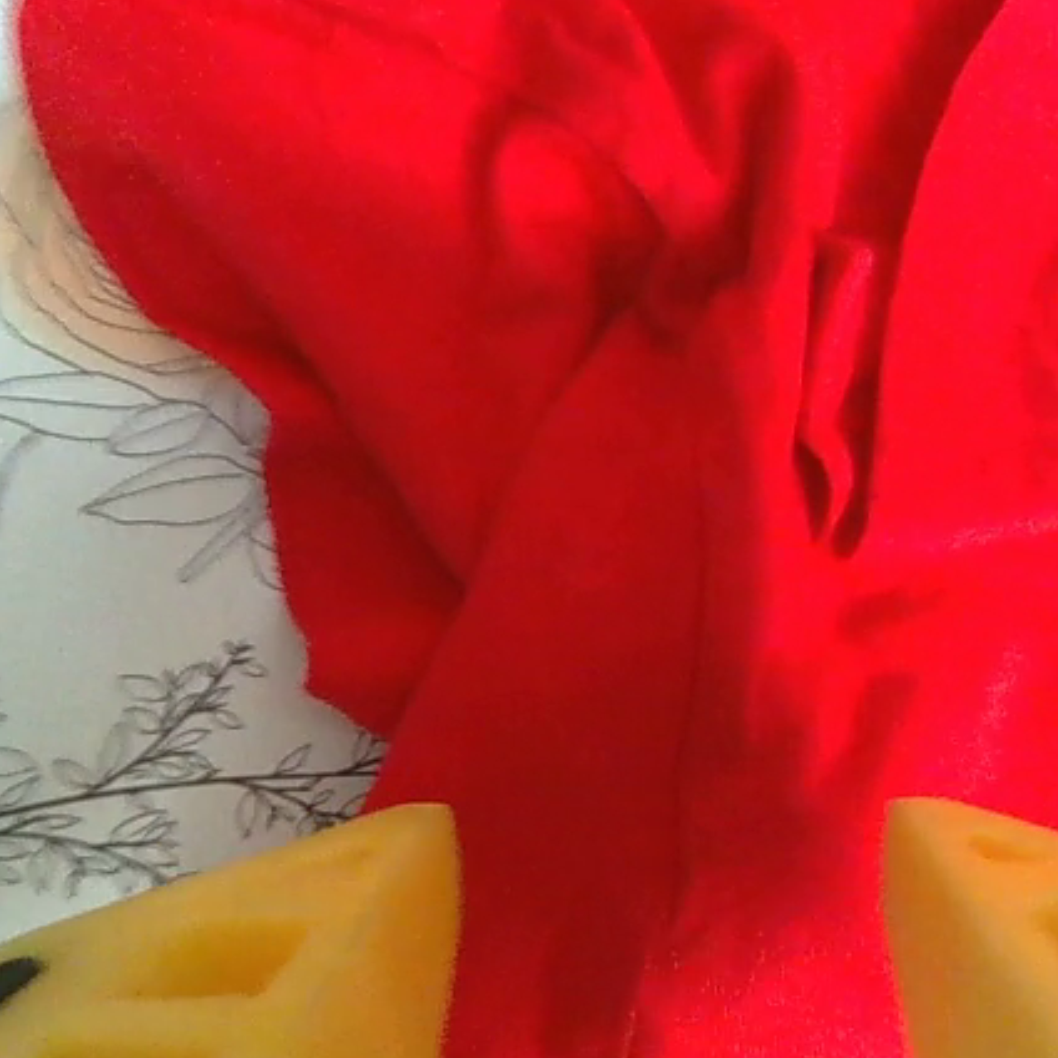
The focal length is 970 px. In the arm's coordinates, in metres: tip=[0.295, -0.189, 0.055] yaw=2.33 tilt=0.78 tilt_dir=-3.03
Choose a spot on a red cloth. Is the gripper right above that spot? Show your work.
Red cloth: at (835, 344)
Where the gripper would land: (606, 820)
Error right in the image ~ 0.034 m
Error up in the image ~ 0.057 m
Image right, in the arm's axes = (cos(yaw), sin(yaw)) = (cos(2.33), sin(2.33)) = (-0.688, 0.725)
Image up, in the arm's axes = (-sin(yaw), cos(yaw)) = (-0.725, -0.688)
Move = error right * image right + error up * image up = 0.034 * (-0.688, 0.725) + 0.057 * (-0.725, -0.688) = (-0.065, -0.015) m
Goal = tip + move = (0.295, -0.189) + (-0.065, -0.015) = (0.230, -0.204) m
Length of the move = sqrt((-0.065)**2 + (-0.015)**2) = 0.067 m
Lined up (within 0.02 m)? 0.067 >= 0.02, so no
